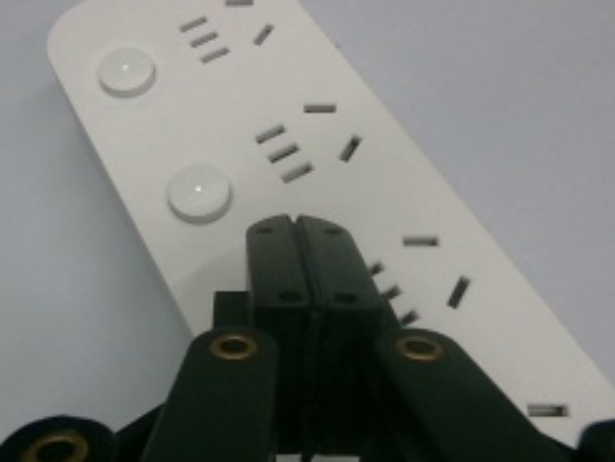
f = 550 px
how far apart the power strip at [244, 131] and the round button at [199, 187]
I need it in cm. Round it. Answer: 2 cm
